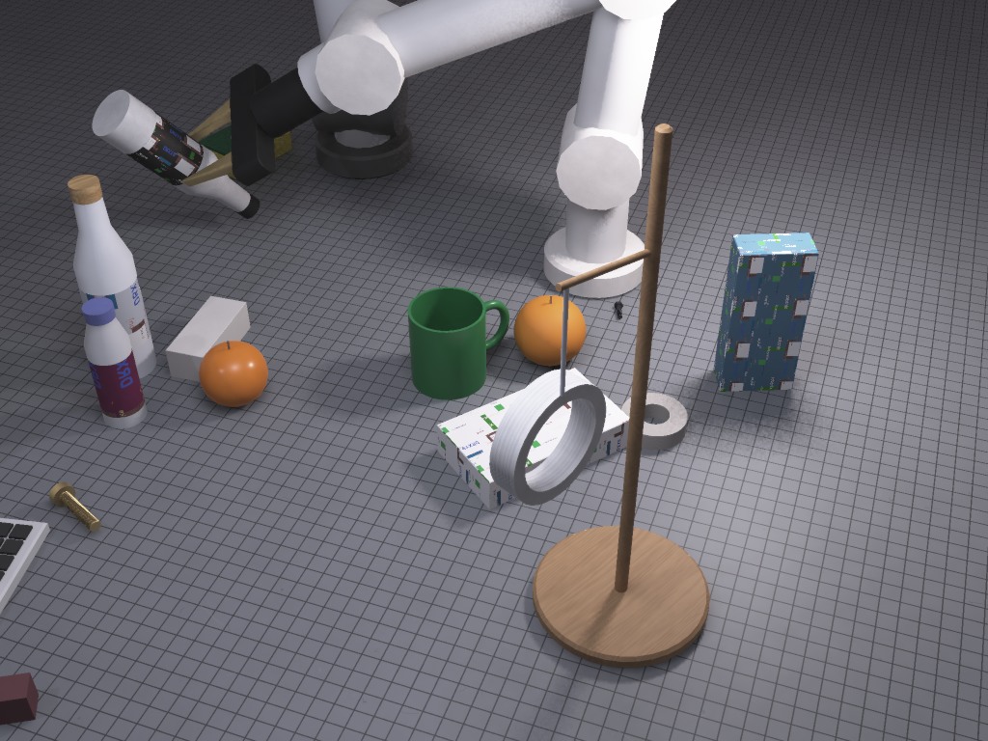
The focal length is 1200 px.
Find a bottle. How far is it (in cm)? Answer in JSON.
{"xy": [112, 366], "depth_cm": 119.3}
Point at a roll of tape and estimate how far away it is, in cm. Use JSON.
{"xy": [527, 427], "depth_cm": 82.3}
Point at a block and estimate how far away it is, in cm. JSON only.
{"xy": [206, 335], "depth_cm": 130.8}
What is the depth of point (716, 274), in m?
1.460
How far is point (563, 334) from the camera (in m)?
0.796
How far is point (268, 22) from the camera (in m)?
2.064
